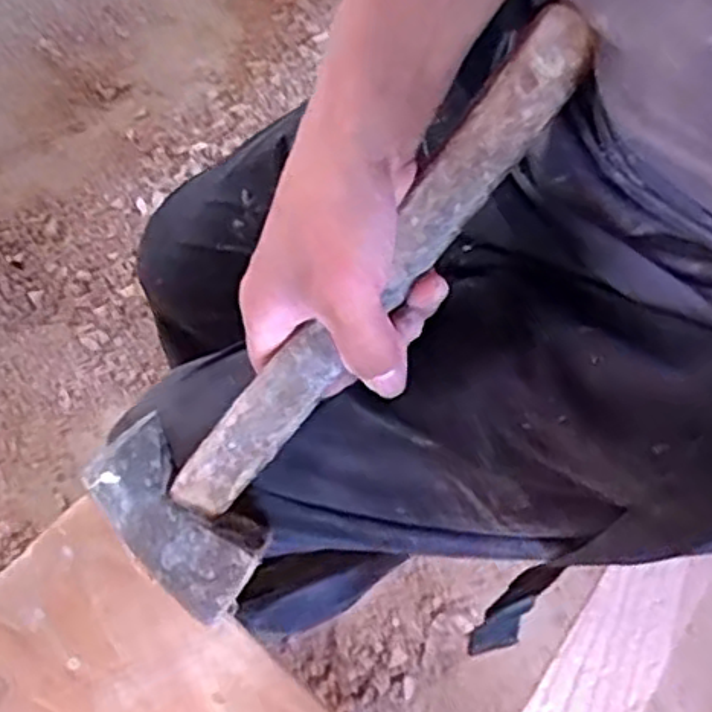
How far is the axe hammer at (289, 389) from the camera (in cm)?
39.7
